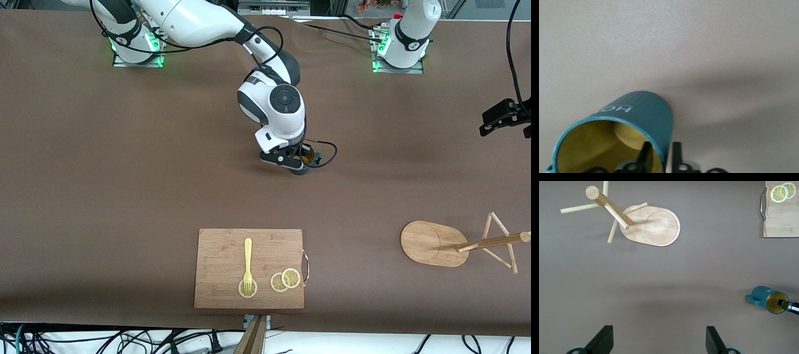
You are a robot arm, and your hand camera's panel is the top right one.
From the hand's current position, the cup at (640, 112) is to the left.
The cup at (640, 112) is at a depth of 0.161 m.
